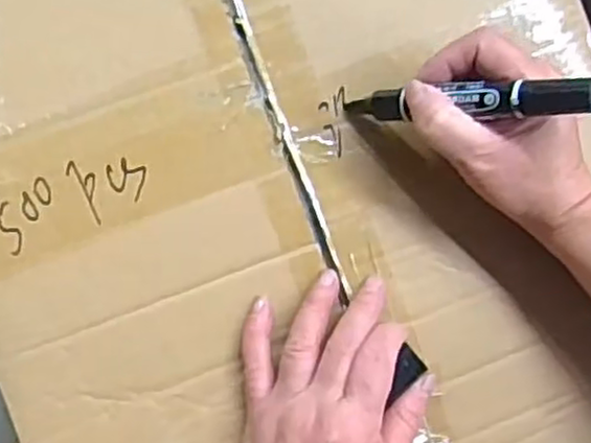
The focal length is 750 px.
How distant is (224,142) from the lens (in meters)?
0.406

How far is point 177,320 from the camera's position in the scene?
0.402 metres

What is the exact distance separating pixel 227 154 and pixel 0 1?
0.144m

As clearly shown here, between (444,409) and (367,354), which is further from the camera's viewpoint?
(444,409)

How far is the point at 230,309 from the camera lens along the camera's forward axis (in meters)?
0.401

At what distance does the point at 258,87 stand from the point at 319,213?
76 millimetres

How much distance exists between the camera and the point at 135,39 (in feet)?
1.333

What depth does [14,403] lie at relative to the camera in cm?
39.0

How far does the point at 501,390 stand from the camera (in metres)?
0.402

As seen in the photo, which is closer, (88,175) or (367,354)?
(367,354)

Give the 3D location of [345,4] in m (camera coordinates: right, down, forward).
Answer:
(0.028, -0.119, 0.411)

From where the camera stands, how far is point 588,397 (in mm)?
405

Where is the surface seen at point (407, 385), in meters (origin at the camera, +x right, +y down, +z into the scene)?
(0.057, 0.083, 0.377)

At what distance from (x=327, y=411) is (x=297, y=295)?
0.070m

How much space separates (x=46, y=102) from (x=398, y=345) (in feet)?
0.735

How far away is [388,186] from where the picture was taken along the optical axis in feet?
1.341

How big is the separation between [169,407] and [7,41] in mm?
212

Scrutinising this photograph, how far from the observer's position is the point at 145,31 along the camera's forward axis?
40.6cm

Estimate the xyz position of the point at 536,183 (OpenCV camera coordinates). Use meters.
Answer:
(0.114, -0.018, 0.350)

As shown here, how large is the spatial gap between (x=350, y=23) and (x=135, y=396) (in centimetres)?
23.3

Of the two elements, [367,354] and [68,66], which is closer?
[367,354]
